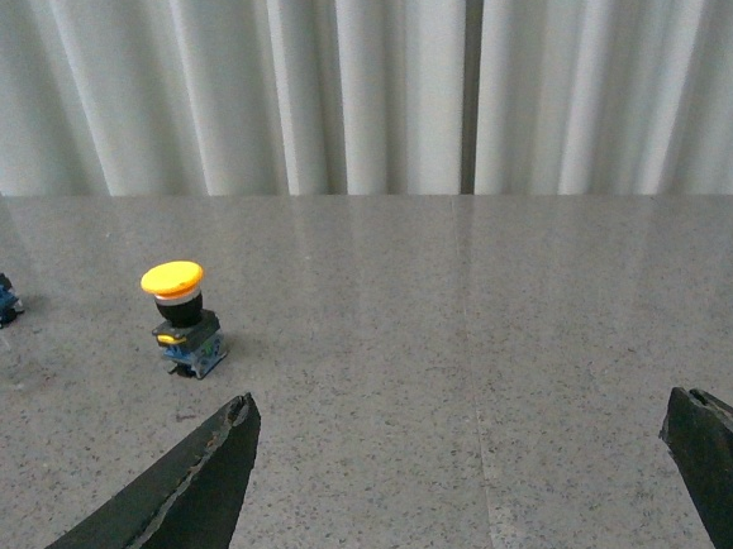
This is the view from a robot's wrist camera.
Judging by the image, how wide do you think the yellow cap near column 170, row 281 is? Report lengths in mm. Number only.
38

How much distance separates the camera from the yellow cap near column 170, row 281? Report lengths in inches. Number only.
12.7

